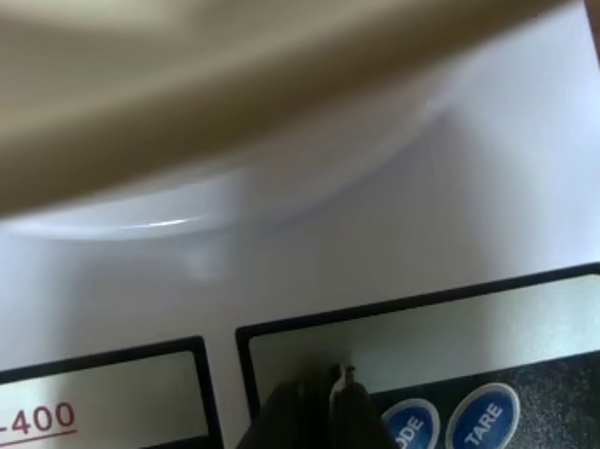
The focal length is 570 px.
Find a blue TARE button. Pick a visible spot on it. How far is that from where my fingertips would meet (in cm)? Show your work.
Where the fingertips would meet: pixel (315, 417), depth ≈ 9.5 cm
Blue TARE button: pixel (482, 423), depth ≈ 9.7 cm
Forward = object depth - fingertip depth = 9.7 - 9.5 = 0.2 cm
Right of the fingertips ≈ 2.9 cm
Down from the fingertips ≈ 0.2 cm
Straight-line distance = √(forward² + right² + down²) = √(0.2² + 2.9² + 0.2²) = 2.9 cm
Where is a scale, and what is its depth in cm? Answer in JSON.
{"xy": [21, 380], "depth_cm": 9.2}
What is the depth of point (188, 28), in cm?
10.4
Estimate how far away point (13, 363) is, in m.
0.092
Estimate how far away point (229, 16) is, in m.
0.104
